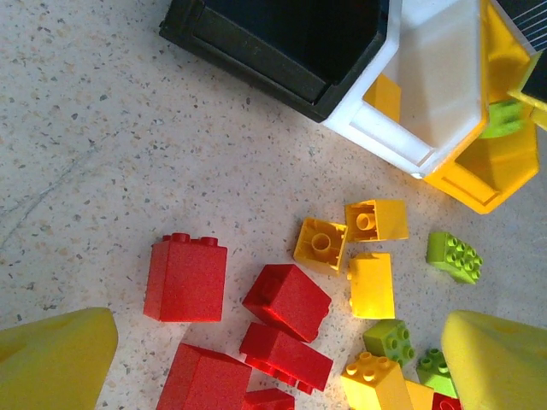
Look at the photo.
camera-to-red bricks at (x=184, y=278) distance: 162 millimeters
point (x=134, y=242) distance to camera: 181 millimeters
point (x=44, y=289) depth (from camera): 156 millimeters
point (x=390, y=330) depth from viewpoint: 261 millimeters
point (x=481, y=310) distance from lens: 382 millimeters
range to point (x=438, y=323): 331 millimeters
